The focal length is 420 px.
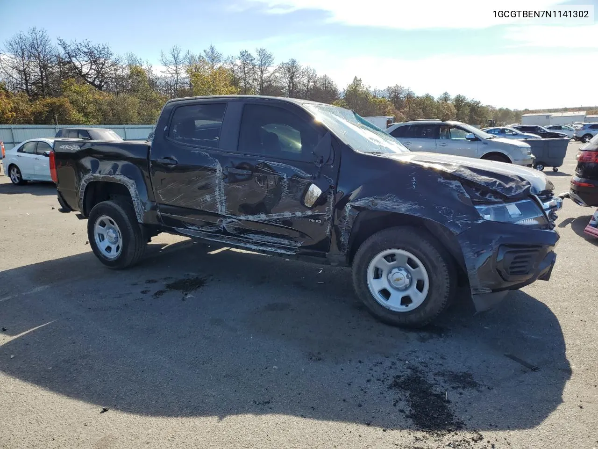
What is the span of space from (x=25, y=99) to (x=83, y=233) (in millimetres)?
26529

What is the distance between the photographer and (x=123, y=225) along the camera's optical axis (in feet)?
17.4

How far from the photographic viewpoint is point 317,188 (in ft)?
13.1

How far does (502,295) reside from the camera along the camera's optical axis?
12.1ft

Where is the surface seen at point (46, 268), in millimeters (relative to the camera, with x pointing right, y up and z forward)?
(-3360, -587, 5648)

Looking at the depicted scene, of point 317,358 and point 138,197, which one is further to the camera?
point 138,197

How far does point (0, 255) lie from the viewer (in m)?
6.28

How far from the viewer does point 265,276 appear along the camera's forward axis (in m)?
5.26

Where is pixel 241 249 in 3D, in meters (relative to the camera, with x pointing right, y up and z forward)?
(-0.61, -0.26, 4.49)

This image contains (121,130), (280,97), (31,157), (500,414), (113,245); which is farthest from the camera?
(121,130)

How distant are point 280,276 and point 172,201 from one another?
1.57m

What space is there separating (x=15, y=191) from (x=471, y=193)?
13827 mm

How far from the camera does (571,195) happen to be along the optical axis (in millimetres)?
7672

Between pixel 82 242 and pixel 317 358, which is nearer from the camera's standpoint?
pixel 317 358

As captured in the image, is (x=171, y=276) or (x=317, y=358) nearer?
(x=317, y=358)

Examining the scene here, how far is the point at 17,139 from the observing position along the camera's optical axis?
23.7m

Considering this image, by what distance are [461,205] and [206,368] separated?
2.40m

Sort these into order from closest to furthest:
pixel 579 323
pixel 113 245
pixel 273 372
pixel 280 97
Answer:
1. pixel 273 372
2. pixel 579 323
3. pixel 280 97
4. pixel 113 245

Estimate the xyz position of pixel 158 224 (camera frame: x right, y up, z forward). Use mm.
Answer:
(-1713, 3, 5164)

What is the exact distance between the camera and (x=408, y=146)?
1327cm

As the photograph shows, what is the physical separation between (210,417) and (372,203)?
7.02 feet

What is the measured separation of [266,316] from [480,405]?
2.03 metres

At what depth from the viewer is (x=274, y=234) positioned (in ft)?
14.3
